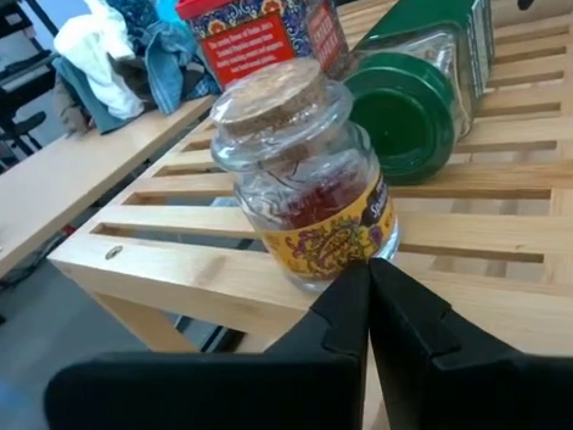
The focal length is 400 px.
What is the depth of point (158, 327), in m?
0.293
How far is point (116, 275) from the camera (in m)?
0.194
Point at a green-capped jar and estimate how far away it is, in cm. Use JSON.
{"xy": [422, 56], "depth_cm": 14.6}
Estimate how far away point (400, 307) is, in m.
0.076
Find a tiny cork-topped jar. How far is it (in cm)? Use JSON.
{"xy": [295, 151], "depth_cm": 9.6}
